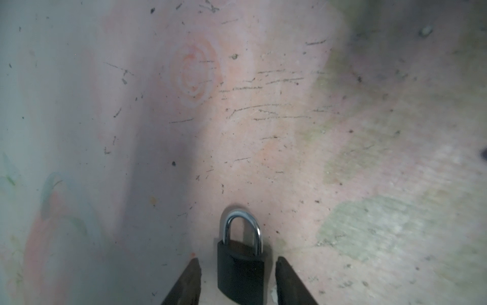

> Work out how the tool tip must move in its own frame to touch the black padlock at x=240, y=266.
Right 0.3cm; down 0.3cm; forward 0.2cm.
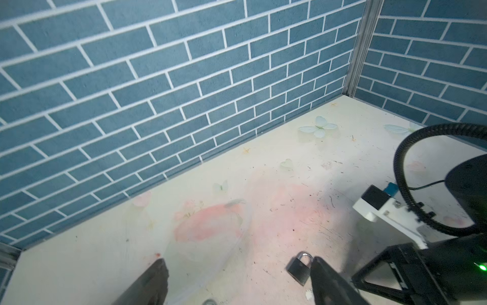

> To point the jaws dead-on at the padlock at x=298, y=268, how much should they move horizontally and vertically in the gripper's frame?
Right 11.3cm; down 19.9cm.
